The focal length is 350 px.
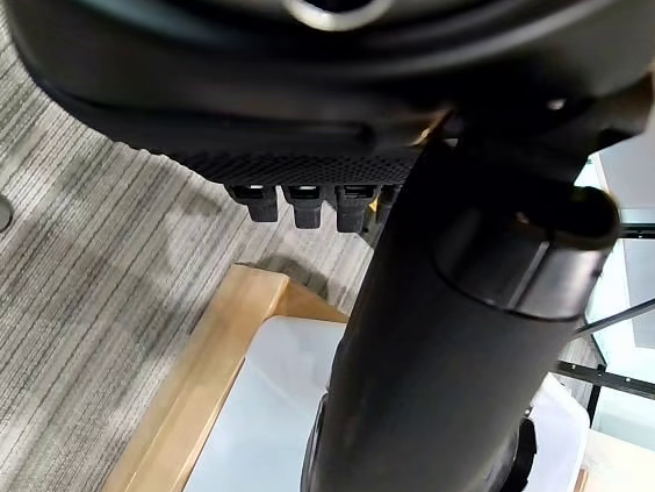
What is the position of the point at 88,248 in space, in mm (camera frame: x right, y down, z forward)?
(-330, 3, 492)

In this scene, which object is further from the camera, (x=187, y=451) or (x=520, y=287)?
(x=187, y=451)

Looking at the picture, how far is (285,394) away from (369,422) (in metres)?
0.360

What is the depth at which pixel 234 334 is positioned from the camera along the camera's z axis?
527 millimetres

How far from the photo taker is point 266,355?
46.2cm

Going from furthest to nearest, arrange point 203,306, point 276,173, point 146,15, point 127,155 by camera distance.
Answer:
point 203,306 > point 127,155 > point 276,173 > point 146,15

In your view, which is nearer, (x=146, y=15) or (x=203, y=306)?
(x=146, y=15)

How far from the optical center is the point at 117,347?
1.721 ft

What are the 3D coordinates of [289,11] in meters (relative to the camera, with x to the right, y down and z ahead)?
(-0.005, -0.028, 0.043)

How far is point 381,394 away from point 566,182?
51 millimetres

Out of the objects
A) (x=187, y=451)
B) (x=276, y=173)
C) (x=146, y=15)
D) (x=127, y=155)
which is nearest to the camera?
(x=146, y=15)

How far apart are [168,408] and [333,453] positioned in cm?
53.7

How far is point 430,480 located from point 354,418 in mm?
22

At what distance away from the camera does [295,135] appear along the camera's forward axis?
61mm

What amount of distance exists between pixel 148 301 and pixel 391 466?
0.552 meters

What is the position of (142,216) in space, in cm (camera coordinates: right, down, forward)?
(-27.7, -4.3, 53.2)

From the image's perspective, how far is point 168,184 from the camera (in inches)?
21.76

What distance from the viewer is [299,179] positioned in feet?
0.323

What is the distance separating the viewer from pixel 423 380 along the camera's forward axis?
0.065m

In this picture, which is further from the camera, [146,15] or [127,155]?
[127,155]

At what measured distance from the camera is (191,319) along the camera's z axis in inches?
23.22

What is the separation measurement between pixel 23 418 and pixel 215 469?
0.885 ft

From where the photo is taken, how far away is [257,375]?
1.492 feet
